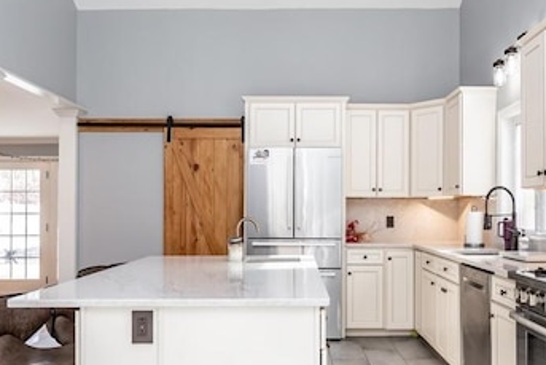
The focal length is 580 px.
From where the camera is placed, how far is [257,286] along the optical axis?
7.88ft

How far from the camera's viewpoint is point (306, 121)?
5590mm

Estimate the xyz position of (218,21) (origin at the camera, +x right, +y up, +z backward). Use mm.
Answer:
(-553, 1702, -6395)

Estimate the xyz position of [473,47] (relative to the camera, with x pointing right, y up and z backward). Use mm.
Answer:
(1969, 1325, -5573)

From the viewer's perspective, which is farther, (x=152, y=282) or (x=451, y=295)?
(x=451, y=295)

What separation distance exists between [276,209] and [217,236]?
0.98 m

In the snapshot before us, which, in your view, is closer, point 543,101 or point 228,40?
point 543,101

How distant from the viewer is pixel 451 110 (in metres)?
5.16

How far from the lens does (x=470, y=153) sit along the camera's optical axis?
15.9ft

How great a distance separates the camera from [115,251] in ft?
20.8

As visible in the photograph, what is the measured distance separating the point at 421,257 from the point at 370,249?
50 cm

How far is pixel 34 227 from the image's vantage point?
951 centimetres

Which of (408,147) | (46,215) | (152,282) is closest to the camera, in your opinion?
(152,282)

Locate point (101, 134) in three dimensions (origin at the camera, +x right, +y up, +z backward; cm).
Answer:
(-179, 49, -644)

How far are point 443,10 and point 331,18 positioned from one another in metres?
1.20

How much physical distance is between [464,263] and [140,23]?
4.44 metres

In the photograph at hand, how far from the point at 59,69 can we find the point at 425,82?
372cm

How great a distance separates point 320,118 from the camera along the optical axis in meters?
5.57

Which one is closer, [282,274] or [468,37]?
[282,274]

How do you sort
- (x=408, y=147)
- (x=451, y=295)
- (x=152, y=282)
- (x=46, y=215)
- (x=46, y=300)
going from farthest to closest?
(x=46, y=215), (x=408, y=147), (x=451, y=295), (x=152, y=282), (x=46, y=300)

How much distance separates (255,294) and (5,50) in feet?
12.7

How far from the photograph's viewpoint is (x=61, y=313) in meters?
2.87

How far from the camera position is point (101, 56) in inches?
256
